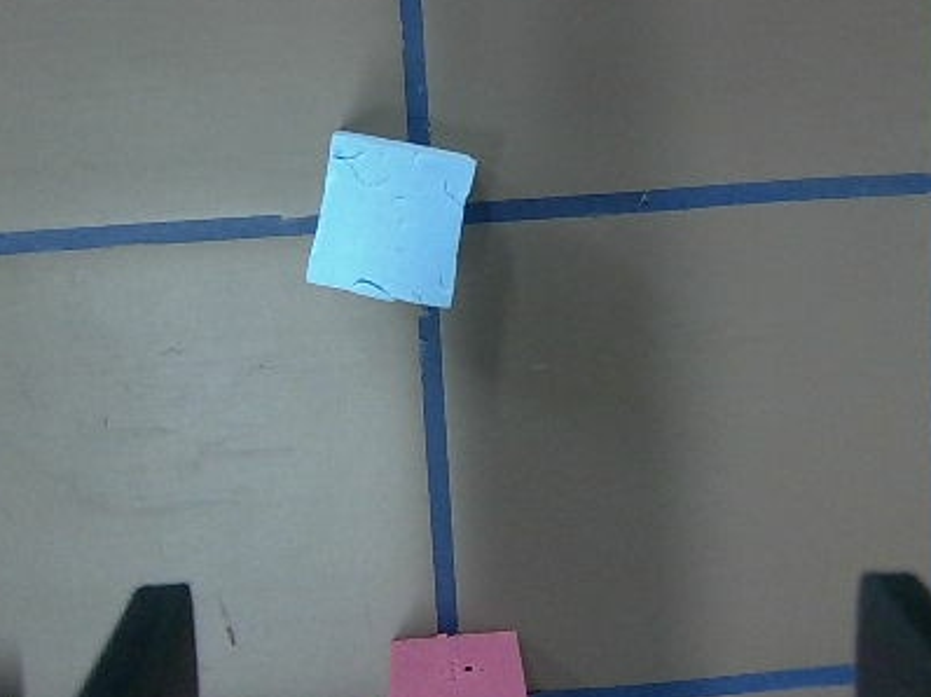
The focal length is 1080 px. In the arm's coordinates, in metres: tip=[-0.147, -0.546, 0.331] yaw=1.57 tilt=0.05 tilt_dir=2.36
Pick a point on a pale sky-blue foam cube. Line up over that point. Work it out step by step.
Pale sky-blue foam cube: at (394, 195)
Where the gripper would land: (446, 304)
Error right in the image ≈ -0.019 m
Error up in the image ≈ 0.044 m
Image right, in the arm's axes = (cos(yaw), sin(yaw)) = (cos(1.57), sin(1.57)) = (0.001, 1.000)
Image up, in the arm's axes = (-sin(yaw), cos(yaw)) = (-1.000, 0.001)
Move = error right * image right + error up * image up = -0.019 * (0.001, 1.000) + 0.044 * (-1.000, 0.001) = (-0.044, -0.019) m
New position = tip + move = (-0.147, -0.546) + (-0.044, -0.019) = (-0.191, -0.565) m
Length of the move = sqrt((-0.044)^2 + (-0.019)^2) = 0.048 m
Lined up to begin with (within 0.02 m)? 0.048 >= 0.02, so no
